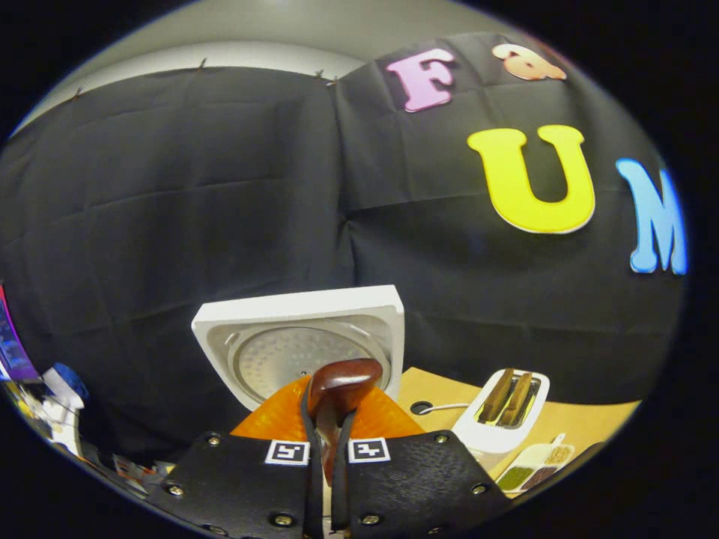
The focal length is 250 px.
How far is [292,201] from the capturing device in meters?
0.837

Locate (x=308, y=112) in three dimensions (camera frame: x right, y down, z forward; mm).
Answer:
(-170, -691, 731)

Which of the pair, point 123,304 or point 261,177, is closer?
point 123,304

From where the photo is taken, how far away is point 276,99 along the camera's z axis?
2.380 ft

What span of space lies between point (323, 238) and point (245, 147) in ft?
1.646

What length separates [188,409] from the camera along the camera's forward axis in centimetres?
64.8

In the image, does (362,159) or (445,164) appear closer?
(445,164)

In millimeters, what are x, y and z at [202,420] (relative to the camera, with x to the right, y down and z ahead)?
(-660, 765, 690)

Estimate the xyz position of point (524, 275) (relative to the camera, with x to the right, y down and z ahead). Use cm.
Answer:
(45.7, 1.4, 54.9)

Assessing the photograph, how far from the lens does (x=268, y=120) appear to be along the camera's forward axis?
74.2cm

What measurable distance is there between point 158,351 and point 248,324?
2.438 ft

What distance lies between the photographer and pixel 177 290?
641 mm

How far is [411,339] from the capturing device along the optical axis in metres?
0.751

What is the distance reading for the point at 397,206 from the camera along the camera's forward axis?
684 mm

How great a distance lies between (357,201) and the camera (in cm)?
77.2

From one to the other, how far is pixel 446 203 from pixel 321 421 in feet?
2.100

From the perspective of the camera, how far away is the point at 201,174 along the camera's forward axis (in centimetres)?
64.2

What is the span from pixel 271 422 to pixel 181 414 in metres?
1.072

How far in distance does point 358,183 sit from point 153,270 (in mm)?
758

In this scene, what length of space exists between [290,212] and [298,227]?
82 mm

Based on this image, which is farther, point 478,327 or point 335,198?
point 335,198
